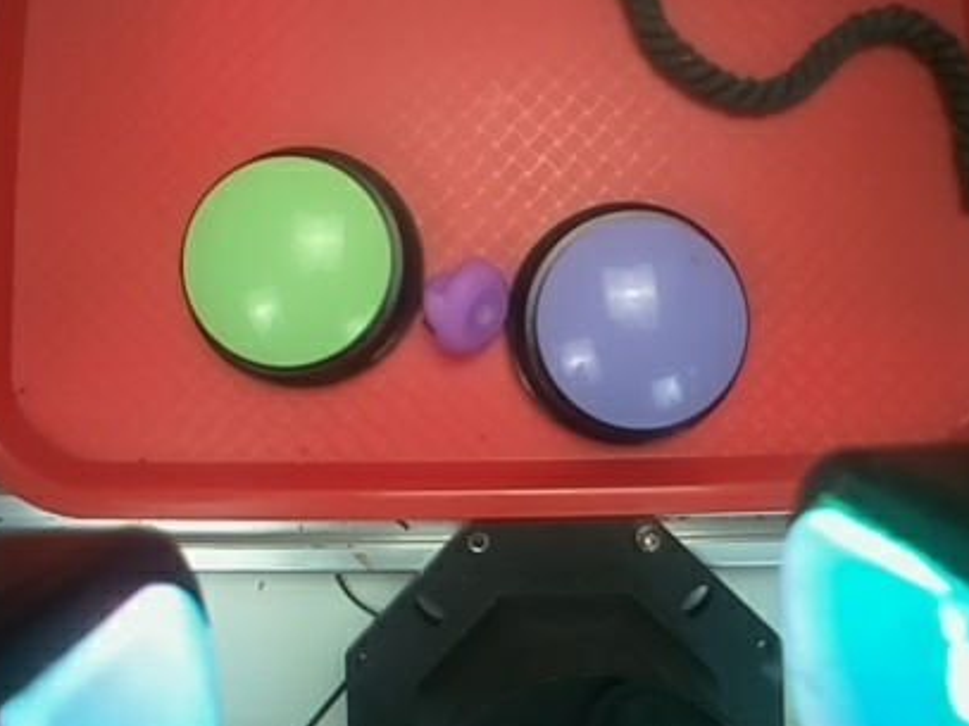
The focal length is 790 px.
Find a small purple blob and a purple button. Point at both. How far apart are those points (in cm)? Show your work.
Small purple blob: pixel (463, 308), depth: about 30.7 cm
Purple button: pixel (627, 317), depth: about 28.4 cm
Difference in the image plane: about 6.0 cm
Depth difference = 30.7 - 28.4 = 2.3 cm
Distance = sqrt(difference in the image plane^2 + depth difference^2) = sqrt(6.0^2 + 2.3^2) = 6.4 cm
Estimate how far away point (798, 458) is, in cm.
31.2
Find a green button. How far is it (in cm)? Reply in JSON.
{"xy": [289, 263], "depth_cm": 29.2}
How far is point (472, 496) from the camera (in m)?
0.305
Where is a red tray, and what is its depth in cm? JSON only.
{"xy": [494, 486], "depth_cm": 30.6}
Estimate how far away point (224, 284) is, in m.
0.293
